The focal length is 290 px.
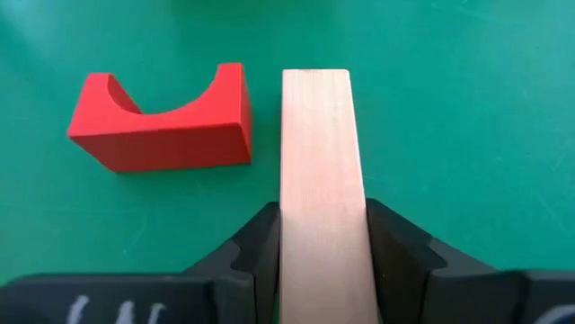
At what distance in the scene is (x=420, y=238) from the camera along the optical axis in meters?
0.07

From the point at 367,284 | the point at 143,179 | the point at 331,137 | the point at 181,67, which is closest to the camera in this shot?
the point at 367,284

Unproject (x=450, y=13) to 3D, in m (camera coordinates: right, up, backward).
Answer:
(0.092, 0.084, -0.161)

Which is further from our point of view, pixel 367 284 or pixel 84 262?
pixel 84 262

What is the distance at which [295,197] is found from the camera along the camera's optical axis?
9.6cm

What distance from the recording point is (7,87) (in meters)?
0.15

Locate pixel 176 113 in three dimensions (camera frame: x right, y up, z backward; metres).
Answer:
(-0.039, 0.017, -0.100)

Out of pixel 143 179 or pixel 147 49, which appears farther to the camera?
pixel 147 49

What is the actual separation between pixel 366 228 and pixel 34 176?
14.3cm

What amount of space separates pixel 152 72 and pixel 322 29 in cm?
9.4

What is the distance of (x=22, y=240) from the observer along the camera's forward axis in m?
0.12

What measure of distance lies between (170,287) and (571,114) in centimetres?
17.4

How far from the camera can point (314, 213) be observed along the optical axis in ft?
0.30

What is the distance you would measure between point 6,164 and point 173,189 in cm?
8.0

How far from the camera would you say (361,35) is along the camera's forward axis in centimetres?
15.5

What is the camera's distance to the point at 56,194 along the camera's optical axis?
0.12m

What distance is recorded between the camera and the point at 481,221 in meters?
0.11

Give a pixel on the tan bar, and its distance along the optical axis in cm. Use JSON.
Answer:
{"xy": [314, 153], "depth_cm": 10.2}
